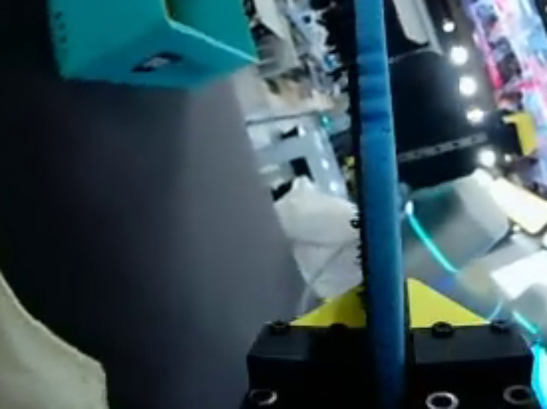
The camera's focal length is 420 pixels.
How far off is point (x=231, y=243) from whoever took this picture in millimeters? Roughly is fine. 724 mm.
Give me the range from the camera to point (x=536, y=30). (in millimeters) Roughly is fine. 5253 mm.
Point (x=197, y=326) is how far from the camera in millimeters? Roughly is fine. 524 mm.
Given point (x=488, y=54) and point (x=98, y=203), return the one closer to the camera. Point (x=98, y=203).
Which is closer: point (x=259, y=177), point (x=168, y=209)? Point (x=168, y=209).
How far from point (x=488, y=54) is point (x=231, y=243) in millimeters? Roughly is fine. 6396 mm.
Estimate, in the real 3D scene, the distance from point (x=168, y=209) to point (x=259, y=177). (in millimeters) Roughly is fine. 470 mm.
